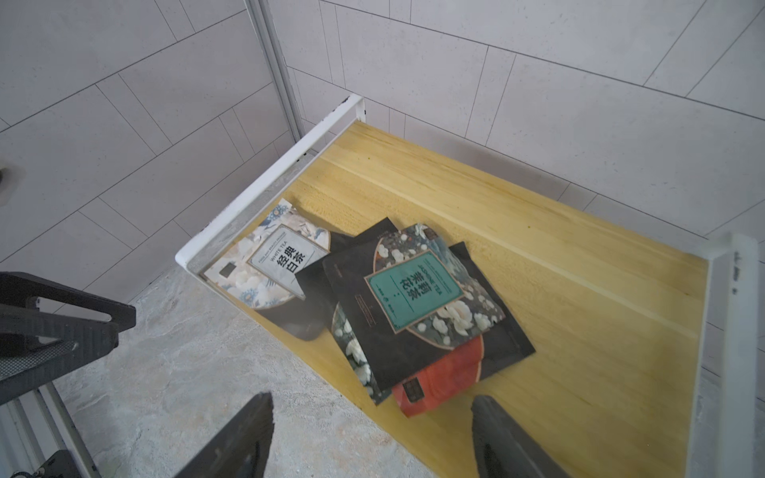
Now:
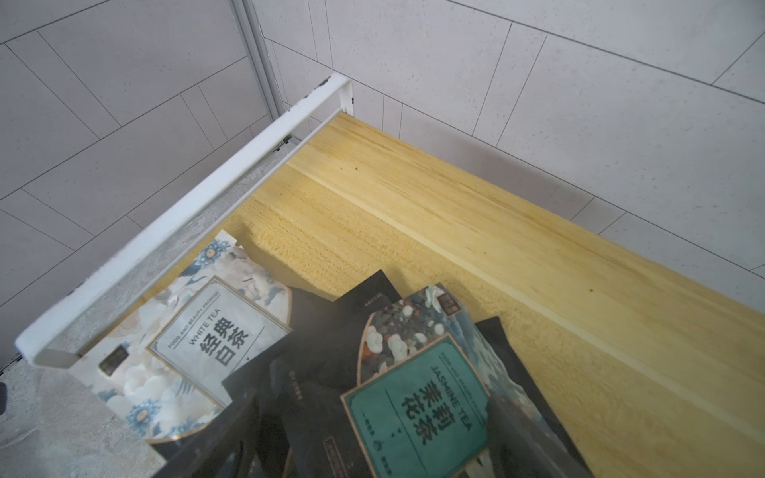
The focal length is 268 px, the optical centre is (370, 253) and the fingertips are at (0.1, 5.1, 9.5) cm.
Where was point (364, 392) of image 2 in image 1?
[377, 276]
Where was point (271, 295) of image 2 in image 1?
[317, 233]
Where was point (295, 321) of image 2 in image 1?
[333, 248]
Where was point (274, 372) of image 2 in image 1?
[325, 264]
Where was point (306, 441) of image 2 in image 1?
[346, 296]
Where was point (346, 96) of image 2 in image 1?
[360, 109]
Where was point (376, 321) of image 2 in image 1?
[384, 242]
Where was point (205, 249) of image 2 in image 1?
[273, 210]
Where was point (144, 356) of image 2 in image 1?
[245, 266]
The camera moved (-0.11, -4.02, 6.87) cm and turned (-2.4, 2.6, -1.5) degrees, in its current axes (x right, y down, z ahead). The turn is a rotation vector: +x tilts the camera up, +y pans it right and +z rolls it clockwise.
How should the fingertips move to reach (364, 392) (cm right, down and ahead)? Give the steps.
Same point in image 1: (377, 276)
Lens distortion: small
Without the rotation = (377, 276) rotated by (2.4, -2.6, 1.5) degrees = (364, 265)
Parallax in y = 265 - 392 = -127 px
Pixels from centre = 265 - 253 = 12 px
Depth = (focal length * move down - pixels from centre * move ahead) / parallax = (268 * (-4.02) - 12 * 6.87) / (-127) = (-1077.36 - 82.44) / (-127) = -1159.8 / (-127) = 9.1 cm
Right of the camera ~ -0.2 cm
Down from the camera ~ 4.4 cm
From the fingertips = (right, down, depth) - fingertips = (-0.2, 4.4, 9.1) - (0.1, 5.1, 9.5) = (-0.3, -0.7, -0.4) cm
Would the fingertips close on that exact spot? yes
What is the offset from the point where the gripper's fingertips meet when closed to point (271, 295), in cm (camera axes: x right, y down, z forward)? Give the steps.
Same point in image 1: (317, 233)
Lens distortion: small
Without the rotation = (317, 233) rotated by (2.4, -2.6, 1.5) degrees = (305, 220)
Parallax in y = 220 - 295 = -75 px
Pixels from centre = 220 - 253 = -33 px
Depth = (focal length * move down - pixels from centre * move ahead) / parallax = (268 * (-4.02) - (-33) * 6.87) / (-75) = (-1077.36 - (-226.71)) / (-75) = -850.65 / (-75) = 11.3 cm
Right of the camera = (x - centre x) * depth / focal length = (271 - 370) * 11.3 / 268 = -4.2 cm
Down from the camera = (y - centre y) * depth / focal length = (295 - 253) * 11.3 / 268 = 1.8 cm
From the fingertips = (right, down, depth) - fingertips = (-4.2, 1.8, 11.3) - (0.1, 5.1, 9.5) = (-4.3, -3.3, 1.8) cm
Would the fingertips close on that exact spot? no
